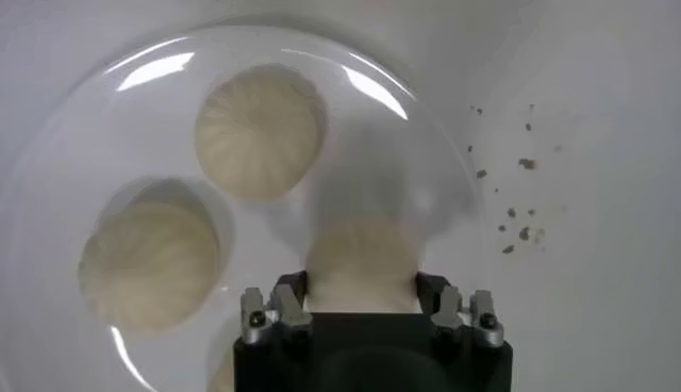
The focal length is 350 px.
Does the spot at (167, 201) fall at a range of less than 10 cm from the camera? True or false?
false

Does the spot at (110, 330) fall at a range of less than 12 cm from the camera? True or false?
false

Does the spot at (533, 74) fall at a range of less than 40 cm from the camera? True or false?
true

Does the spot at (295, 48) fall at a range of less than 9.7 cm from the camera? True or false?
false

Does the spot at (265, 163) fall at a range of less than 17 cm from the camera? True or false?
false

Does the spot at (553, 268) fall at a range of less than 65 cm from the camera? True or false?
true

Checking: how far is the spot at (265, 163) from the spot at (167, 201), in centimeters? Roughly is fine.
7

